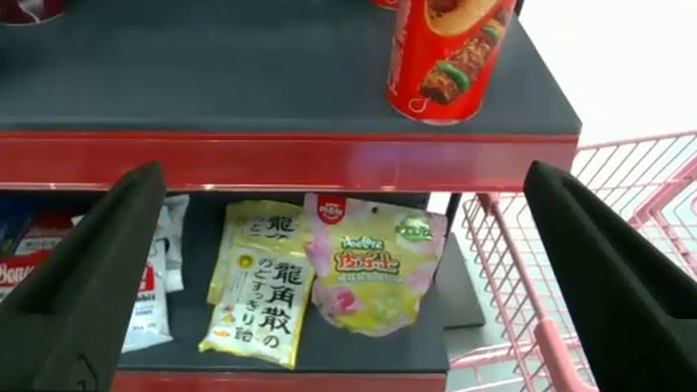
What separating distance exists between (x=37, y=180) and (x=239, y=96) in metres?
0.150

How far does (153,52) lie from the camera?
0.365m

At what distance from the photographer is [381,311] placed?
0.622 meters

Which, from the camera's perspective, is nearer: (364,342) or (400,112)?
(400,112)

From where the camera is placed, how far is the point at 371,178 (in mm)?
323

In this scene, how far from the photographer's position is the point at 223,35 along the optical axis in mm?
389

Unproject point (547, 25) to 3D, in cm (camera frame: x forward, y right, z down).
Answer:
(238.4, 95.9, -83.5)

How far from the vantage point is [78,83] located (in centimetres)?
32.9

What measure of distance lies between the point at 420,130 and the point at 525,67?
115mm

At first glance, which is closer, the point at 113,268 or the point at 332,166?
the point at 113,268

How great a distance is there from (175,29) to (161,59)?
5.2 centimetres

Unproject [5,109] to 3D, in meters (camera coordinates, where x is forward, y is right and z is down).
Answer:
(0.303, -0.238, -0.060)

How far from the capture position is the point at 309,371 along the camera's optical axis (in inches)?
24.28

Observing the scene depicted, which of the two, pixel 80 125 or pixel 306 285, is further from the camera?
pixel 306 285

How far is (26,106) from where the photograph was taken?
12.02 inches

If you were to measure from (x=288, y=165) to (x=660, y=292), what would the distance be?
0.246 metres

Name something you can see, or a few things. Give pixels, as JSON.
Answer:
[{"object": "pink wire cart", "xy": [679, 251]}]

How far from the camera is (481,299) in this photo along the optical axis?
4.134 feet
